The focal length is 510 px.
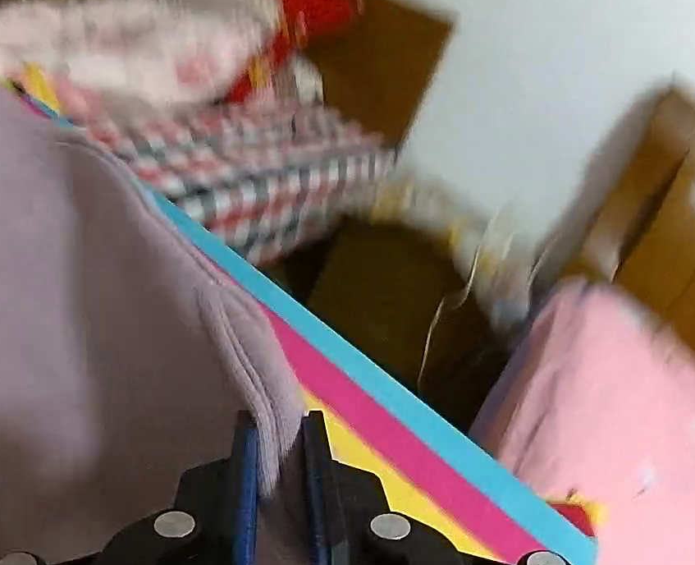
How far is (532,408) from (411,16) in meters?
1.203

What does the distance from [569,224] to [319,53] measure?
95.0 cm

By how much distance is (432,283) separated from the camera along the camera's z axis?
3.954 feet

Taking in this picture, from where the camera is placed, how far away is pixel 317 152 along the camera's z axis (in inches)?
50.30

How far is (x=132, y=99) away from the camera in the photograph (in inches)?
38.94

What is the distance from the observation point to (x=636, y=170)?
1171 mm

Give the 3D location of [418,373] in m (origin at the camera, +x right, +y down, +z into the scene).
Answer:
(0.183, 0.229, 1.282)

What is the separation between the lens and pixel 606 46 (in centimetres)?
118.0

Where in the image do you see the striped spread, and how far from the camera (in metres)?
[394, 417], 0.360 metres

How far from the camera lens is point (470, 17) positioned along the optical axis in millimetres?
1339

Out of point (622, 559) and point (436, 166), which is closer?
point (622, 559)

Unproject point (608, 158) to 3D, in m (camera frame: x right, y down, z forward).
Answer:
(0.749, -0.352, 1.280)

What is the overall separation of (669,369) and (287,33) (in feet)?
4.220

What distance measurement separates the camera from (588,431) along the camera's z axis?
0.642 meters

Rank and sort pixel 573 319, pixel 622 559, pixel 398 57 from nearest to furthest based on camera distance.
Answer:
pixel 622 559 → pixel 573 319 → pixel 398 57

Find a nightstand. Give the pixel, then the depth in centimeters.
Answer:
(377, 302), 129.7 centimeters

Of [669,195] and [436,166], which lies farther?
[436,166]

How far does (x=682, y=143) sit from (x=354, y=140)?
3.059 feet

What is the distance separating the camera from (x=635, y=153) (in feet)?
3.837
